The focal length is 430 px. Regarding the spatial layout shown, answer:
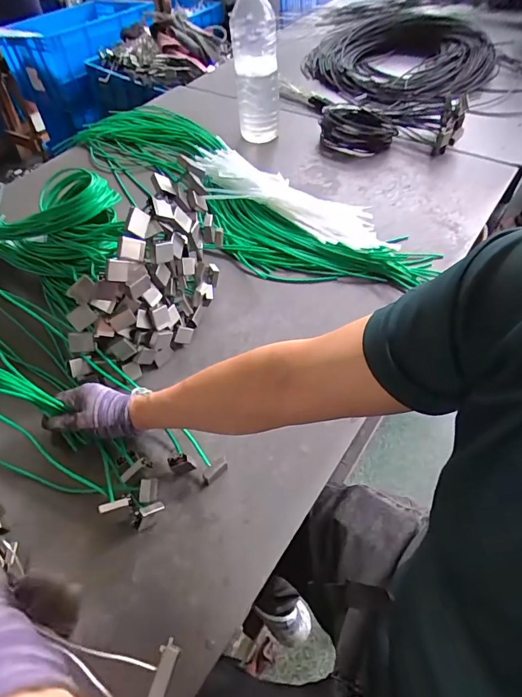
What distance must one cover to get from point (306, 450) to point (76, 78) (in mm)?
1671

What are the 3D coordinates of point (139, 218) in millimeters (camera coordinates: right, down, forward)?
(-151, -162, 521)

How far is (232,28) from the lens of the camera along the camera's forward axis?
2.769 feet

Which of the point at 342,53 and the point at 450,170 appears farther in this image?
the point at 342,53

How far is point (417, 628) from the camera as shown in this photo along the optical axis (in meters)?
0.362

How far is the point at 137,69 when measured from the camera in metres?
1.435

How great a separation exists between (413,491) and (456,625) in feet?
3.162

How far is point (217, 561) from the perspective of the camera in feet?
1.576

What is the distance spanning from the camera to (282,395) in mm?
417

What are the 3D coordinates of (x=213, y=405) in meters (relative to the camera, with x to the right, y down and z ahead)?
(-0.052, 0.063, 0.473)

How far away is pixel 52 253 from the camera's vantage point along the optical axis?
68.1 centimetres

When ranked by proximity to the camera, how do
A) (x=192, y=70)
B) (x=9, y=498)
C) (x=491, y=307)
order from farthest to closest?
(x=192, y=70) > (x=9, y=498) > (x=491, y=307)

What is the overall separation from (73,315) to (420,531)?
0.502 meters

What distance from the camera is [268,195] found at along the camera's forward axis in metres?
0.847

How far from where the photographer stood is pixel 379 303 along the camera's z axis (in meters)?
0.725

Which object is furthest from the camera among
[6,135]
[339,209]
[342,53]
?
[6,135]

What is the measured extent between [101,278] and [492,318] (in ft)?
1.421

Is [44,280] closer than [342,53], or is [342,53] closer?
[44,280]

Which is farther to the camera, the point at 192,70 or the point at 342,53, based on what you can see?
the point at 192,70

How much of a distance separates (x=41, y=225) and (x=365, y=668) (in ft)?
2.456

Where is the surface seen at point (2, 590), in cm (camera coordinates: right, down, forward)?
(-19.4, 18.1, 32.2)

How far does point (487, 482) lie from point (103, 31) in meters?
1.964

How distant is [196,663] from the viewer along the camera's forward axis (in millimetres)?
441
